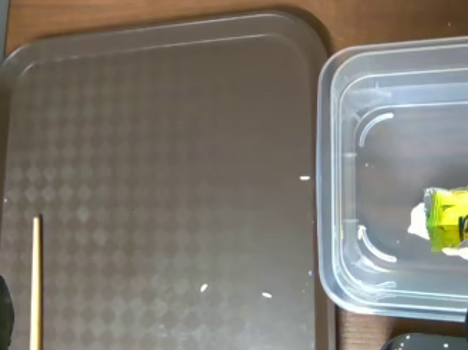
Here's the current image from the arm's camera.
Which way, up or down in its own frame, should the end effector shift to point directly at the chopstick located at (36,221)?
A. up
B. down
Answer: B.
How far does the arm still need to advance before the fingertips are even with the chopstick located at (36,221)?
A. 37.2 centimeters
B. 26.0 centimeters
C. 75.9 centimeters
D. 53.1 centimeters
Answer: B.
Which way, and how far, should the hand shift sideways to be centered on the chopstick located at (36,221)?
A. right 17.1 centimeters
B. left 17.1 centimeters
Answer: B.
